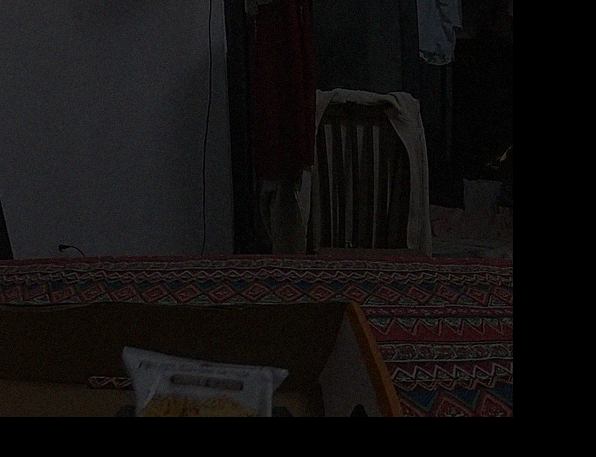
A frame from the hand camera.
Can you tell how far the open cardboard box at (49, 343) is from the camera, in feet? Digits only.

1.1

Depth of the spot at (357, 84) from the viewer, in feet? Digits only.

6.4

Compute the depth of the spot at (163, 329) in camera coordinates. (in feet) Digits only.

1.0

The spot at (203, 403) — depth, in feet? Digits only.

0.4

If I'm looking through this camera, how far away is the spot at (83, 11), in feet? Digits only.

5.6

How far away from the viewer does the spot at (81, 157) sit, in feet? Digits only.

5.9

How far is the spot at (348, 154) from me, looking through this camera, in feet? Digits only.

5.1

